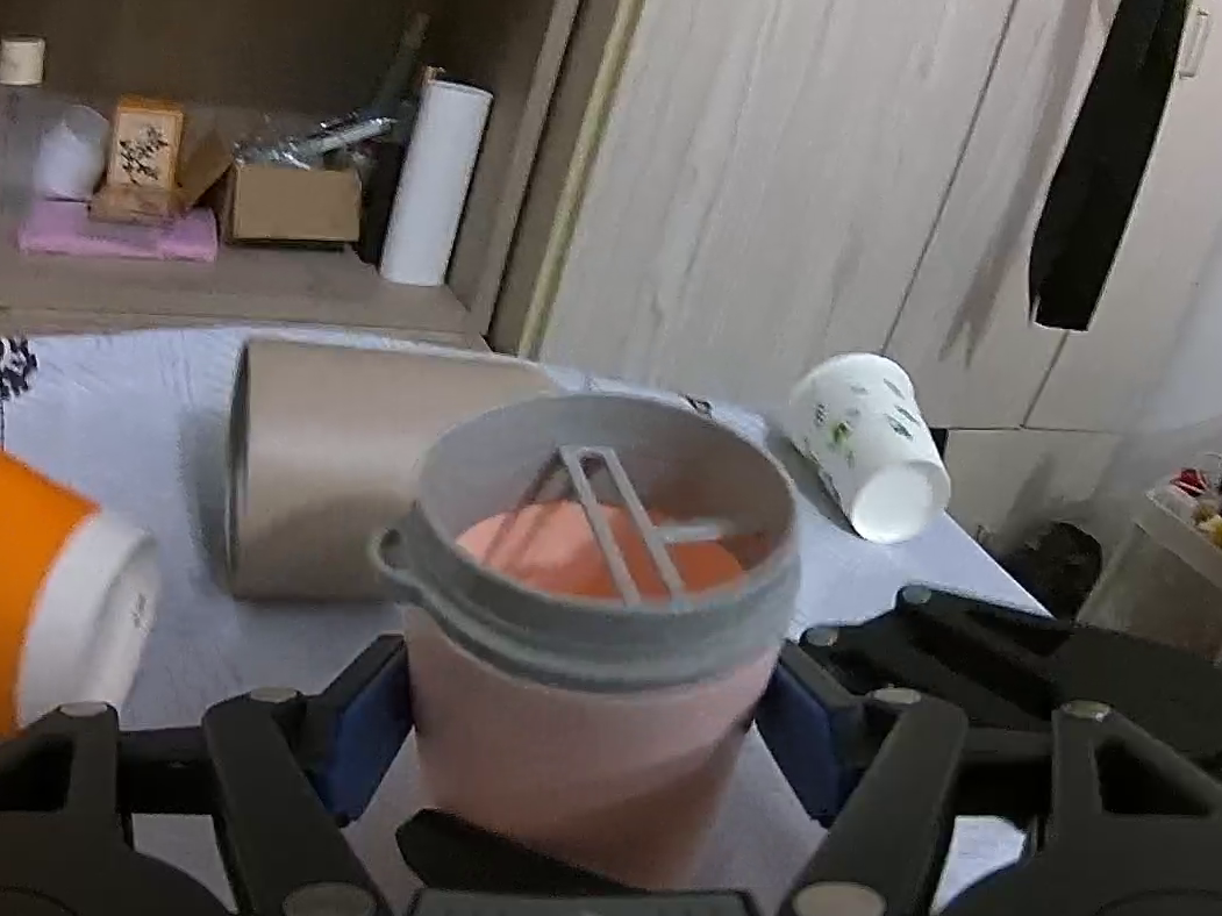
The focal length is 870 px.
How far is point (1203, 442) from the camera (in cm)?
114.3
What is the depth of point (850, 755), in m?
0.103
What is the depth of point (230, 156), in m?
0.686
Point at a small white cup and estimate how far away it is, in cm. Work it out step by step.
Pixel: (855, 420)
Opposite edges: (820, 366), (931, 523)
Size in pixels = √((931 - 820)² + (523 - 366)²) = 192 px
True size ≈ 9.6 cm
Depth = focal length × true size / size in pixels = 870 × 9.6 / 192 = 43.5 cm
